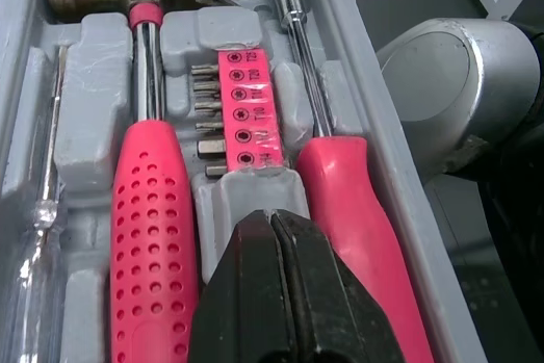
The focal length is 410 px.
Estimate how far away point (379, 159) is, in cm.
11.6
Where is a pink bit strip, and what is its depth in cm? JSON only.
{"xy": [249, 109], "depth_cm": 12.2}
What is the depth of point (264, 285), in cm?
6.5
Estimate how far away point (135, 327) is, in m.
0.092
